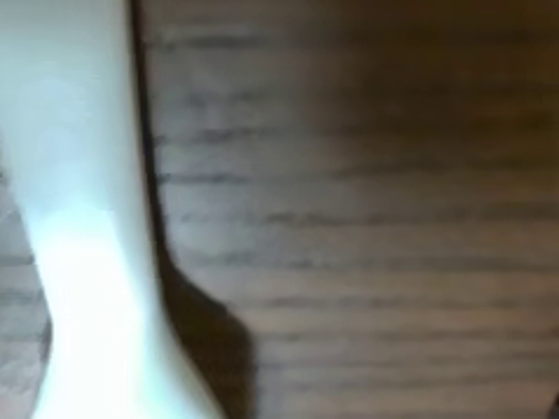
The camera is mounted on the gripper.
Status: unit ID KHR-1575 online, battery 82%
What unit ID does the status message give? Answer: KHR-1575
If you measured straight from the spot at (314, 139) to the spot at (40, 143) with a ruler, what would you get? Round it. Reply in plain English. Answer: Around 0.03 m.
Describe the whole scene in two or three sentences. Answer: A smooth, pale object runs down the left side of the view, narrowing before it flares out at the bottom. It lies over a brown surface with a streaky, wood-like grain and has a dark shadow beside it. The picture is blurry, and the lower part of the object is brightly lit.
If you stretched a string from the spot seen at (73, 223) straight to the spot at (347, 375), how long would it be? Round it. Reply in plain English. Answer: Around 0.04 m, point to point.
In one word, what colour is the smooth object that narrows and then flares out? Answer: White
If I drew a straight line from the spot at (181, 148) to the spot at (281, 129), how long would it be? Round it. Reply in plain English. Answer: That's roughly 0.01 m.
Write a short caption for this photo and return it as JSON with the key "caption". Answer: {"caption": "Blurry close-up of a smooth, pale object on a surface with streaky grain"}
